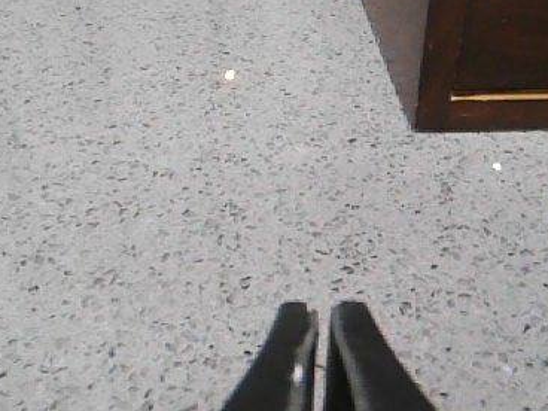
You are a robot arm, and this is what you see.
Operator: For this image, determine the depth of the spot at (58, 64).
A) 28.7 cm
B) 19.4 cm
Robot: A
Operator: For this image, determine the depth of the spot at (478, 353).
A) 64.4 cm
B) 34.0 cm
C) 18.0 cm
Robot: C
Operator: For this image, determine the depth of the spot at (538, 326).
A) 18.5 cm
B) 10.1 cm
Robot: A
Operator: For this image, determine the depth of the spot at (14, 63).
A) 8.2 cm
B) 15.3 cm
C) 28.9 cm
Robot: C
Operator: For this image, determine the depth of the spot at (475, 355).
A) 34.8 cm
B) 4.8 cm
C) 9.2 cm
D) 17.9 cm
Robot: D
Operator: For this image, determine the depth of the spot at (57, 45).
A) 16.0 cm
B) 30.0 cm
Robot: B
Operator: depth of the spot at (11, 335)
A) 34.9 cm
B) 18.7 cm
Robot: B
